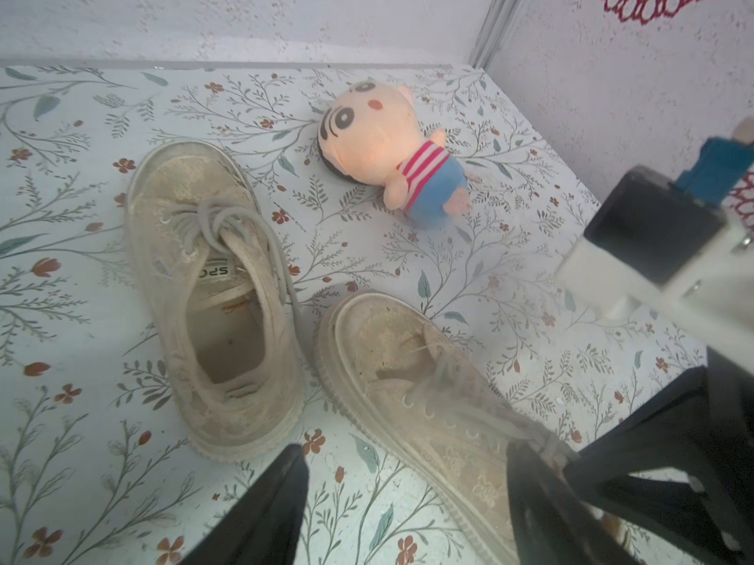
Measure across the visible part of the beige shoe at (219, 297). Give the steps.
True size: about 23.7 cm
Opposite edges: (169, 143), (269, 449)
Size in the image = sqrt((269 - 169)^2 + (449 - 143)^2) = 322 px
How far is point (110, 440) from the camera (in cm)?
19.8
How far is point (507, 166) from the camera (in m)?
0.484
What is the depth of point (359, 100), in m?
0.311
